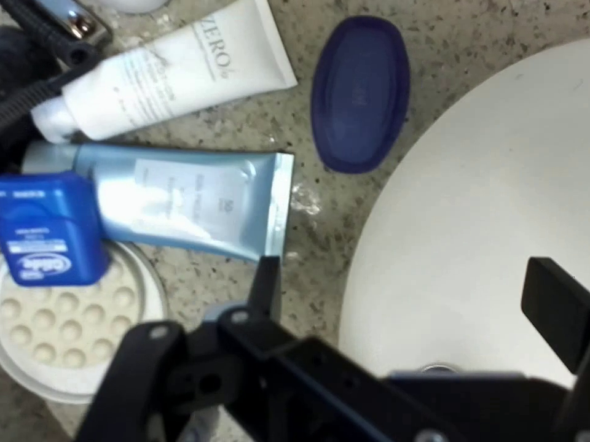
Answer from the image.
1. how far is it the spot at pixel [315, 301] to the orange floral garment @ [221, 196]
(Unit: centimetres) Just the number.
Not visible
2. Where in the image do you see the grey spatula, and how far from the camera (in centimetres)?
Grey spatula not visible
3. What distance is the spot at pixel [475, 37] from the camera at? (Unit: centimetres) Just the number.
20.4
